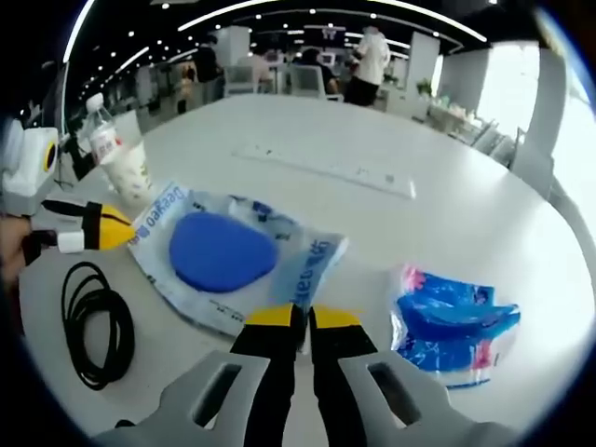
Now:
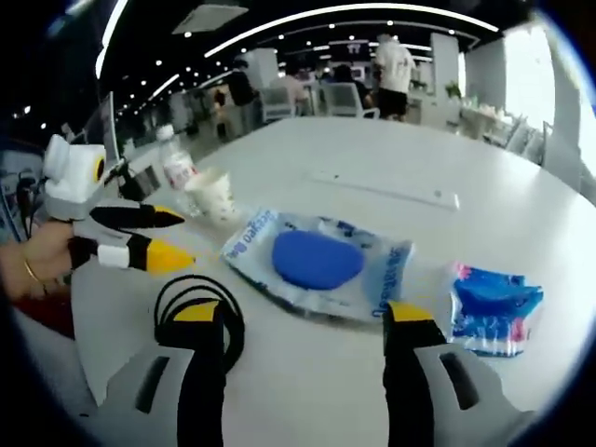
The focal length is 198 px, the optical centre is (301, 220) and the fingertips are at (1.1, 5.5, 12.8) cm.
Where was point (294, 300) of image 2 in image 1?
[180, 305]
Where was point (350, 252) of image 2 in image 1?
[262, 245]
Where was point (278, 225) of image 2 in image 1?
[187, 206]
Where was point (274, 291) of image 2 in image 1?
[161, 288]
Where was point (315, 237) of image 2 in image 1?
[224, 221]
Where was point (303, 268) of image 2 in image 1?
[199, 262]
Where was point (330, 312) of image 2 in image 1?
[218, 327]
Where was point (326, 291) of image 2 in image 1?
[222, 296]
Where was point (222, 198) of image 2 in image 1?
[134, 173]
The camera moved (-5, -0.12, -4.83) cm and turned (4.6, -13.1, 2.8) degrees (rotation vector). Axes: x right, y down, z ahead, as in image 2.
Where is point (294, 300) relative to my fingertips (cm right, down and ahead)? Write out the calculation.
Match in image 1: (180, 305)
Lens distortion: too large to triangulate
Depth ~ 17.4 cm
Right of the camera ~ -0.7 cm
Down from the camera ~ 7.5 cm
From the fingertips = (right, down, depth) - fingertips = (-0.7, 7.5, 17.4) - (1.1, 5.5, 12.8) = (-1.8, 2.0, 4.6) cm
Between the fingers? no
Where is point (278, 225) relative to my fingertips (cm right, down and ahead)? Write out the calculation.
Match in image 1: (187, 206)
Lens distortion: too large to triangulate
Depth ~ 26.9 cm
Right of the camera = (x - centre x) * depth / focal length = (278 - 301) * 26.9 / 198 = -3.1 cm
Down from the camera = (y - centre y) * depth / focal length = (225 - 220) * 26.9 / 198 = 0.7 cm
From the fingertips = (right, down, depth) - fingertips = (-3.1, 0.7, 26.9) - (1.1, 5.5, 12.8) = (-4.2, -4.8, 14.1) cm
Between the fingers? no
